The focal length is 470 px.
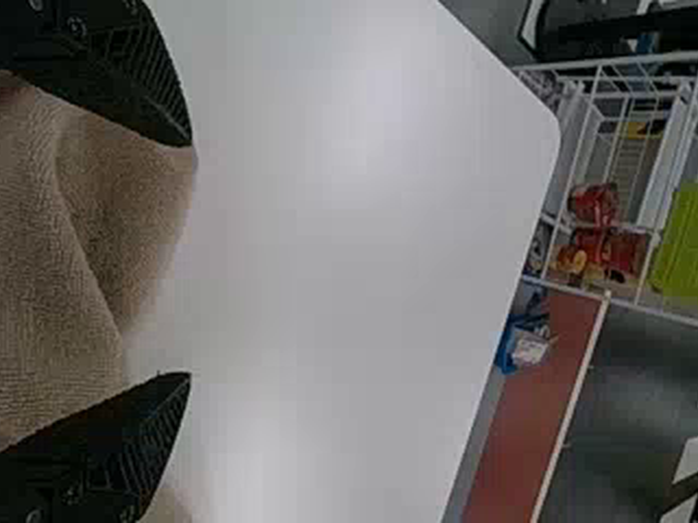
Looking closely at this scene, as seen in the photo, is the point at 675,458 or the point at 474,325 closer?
the point at 474,325

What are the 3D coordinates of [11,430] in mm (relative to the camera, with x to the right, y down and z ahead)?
(-154, 78, 224)

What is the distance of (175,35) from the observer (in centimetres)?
25.2

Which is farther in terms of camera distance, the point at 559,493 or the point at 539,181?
the point at 559,493

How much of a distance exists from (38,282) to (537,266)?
155.0 cm

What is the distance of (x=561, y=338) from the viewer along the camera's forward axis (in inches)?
99.16

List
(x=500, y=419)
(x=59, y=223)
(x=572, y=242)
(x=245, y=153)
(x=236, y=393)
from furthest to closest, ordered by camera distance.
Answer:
(x=500, y=419)
(x=572, y=242)
(x=236, y=393)
(x=245, y=153)
(x=59, y=223)

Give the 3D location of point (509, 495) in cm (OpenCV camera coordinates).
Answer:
(88.8, 129.7, 255.3)

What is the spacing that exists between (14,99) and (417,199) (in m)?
0.274

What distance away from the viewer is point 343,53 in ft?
1.040

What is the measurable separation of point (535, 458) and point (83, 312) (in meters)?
2.928

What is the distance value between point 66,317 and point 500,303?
1.332 ft

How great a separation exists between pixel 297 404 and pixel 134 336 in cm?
13.8

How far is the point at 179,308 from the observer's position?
0.289 meters

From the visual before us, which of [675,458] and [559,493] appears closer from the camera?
[559,493]

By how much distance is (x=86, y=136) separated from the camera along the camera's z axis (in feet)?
0.735

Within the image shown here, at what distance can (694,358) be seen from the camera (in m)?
4.510

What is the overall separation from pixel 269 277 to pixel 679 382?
527.5 cm

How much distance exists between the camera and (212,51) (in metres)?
0.265

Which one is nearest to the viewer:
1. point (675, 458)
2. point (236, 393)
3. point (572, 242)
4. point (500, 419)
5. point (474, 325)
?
point (236, 393)

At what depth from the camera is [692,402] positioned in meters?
4.859

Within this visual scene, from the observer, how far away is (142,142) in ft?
0.753

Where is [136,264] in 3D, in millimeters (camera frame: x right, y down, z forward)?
(-105, 2, 240)
